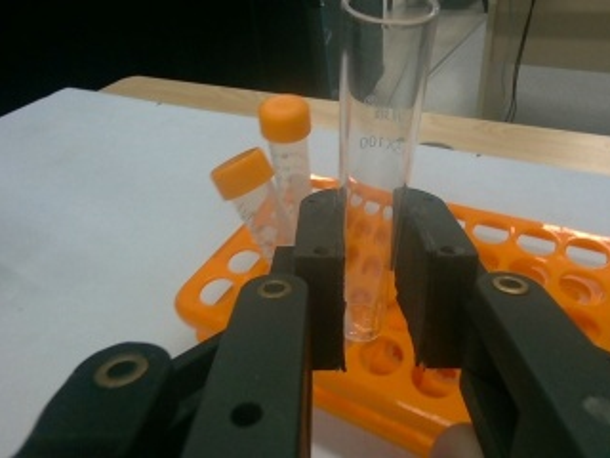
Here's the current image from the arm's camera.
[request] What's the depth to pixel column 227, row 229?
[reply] Looks like 12.9 in.
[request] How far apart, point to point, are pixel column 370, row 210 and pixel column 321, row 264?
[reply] Best guess: 0.6 in.
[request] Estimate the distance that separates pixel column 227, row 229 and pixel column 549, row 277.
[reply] The distance is about 8.9 in.
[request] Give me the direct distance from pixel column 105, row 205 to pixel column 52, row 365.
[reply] roughly 6.5 in
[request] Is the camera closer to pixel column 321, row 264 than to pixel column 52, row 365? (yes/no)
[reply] Yes.
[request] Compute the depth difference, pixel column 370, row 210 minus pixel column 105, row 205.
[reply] -11.9 in.
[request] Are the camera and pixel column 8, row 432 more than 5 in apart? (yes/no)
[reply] Yes.
